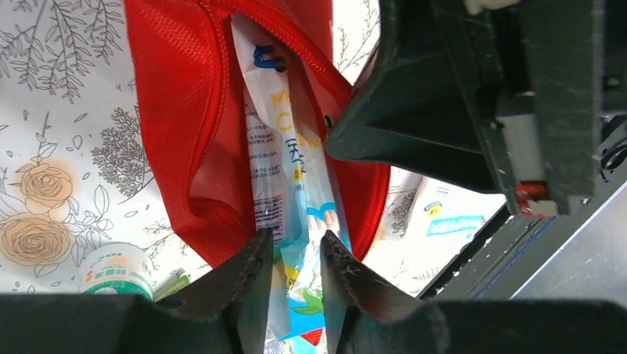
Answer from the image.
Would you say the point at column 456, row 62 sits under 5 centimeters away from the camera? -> No
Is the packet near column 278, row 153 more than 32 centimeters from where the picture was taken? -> No
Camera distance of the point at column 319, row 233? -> 15.7 centimeters
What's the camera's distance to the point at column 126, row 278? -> 21.4 centimeters
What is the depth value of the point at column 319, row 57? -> 13.3 centimeters
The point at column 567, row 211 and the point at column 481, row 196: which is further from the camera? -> The point at column 481, row 196
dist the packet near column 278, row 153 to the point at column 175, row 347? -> 11.8 centimeters
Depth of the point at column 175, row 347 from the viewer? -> 4.5 centimeters
